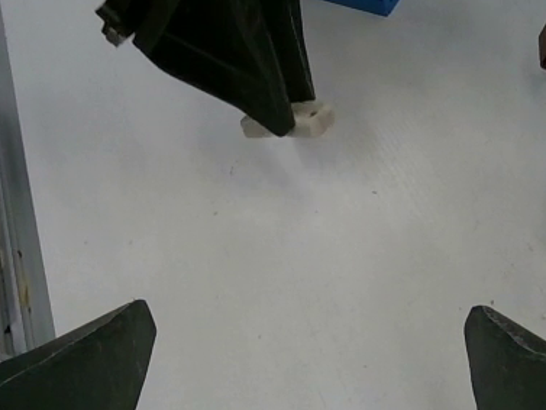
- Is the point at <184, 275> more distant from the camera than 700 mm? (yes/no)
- No
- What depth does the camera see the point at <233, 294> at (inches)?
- The camera is 14.1 in from the point at <233, 294>.
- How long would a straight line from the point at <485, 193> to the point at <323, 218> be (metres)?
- I get 0.101 m.
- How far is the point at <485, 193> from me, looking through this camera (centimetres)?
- About 33.0 cm.
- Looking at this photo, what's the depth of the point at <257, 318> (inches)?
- Estimated at 13.6 in.
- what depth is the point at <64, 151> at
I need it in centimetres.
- Estimated at 47.6 cm.
